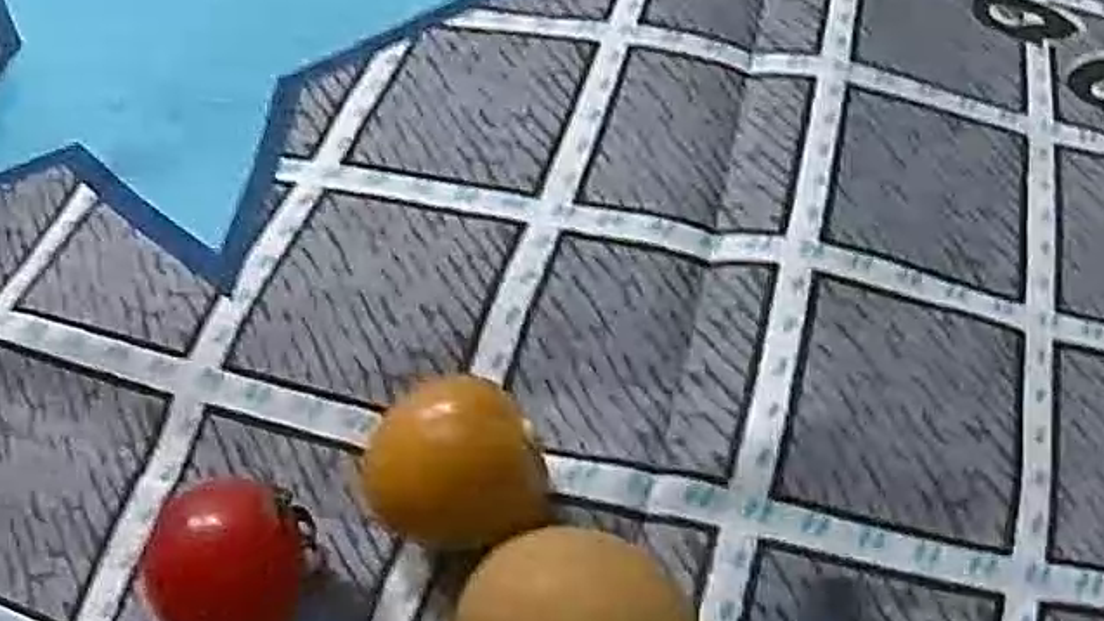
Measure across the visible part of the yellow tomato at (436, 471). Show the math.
Physical span ≈ 2.3 cm
Edge pixels: (364, 504), (533, 428)
Span in the image = √((533 - 364)² + (504 - 428)²) = 185 px
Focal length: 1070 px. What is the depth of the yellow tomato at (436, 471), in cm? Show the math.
Distance = focal length × physical span / span in the image = 1070 × 2.3 / 185 = 13.3 cm
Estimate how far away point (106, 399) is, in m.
0.15
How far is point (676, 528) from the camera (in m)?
0.13
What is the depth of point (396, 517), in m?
0.12
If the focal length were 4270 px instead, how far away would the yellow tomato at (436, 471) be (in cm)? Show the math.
Distance = focal length × physical span / span in the image = 4270 × 2.3 / 185 = 53.1 cm
